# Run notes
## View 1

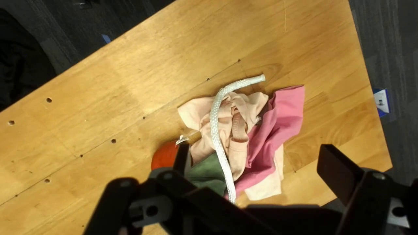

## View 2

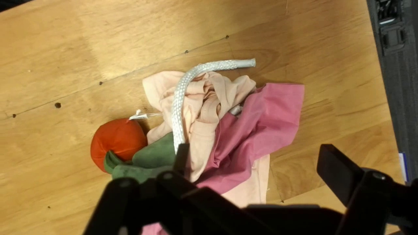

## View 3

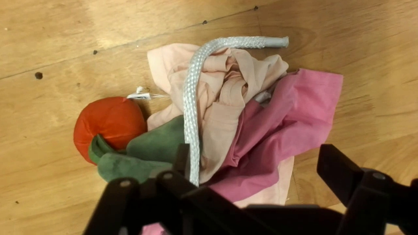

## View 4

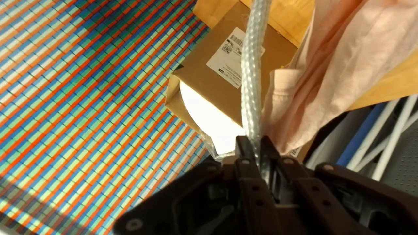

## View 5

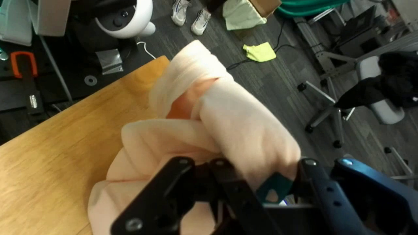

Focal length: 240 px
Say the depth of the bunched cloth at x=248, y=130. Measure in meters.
0.13 meters
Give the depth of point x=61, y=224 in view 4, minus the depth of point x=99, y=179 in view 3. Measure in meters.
0.52 meters
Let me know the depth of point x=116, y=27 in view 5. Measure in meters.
0.38 meters
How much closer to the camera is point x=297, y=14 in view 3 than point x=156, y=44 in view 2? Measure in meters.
0.06 meters
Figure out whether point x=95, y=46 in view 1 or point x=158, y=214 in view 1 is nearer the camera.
Point x=158, y=214 in view 1
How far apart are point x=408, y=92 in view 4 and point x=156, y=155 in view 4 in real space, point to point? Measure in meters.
0.85 meters
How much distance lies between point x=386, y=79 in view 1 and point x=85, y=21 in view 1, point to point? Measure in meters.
1.79 meters
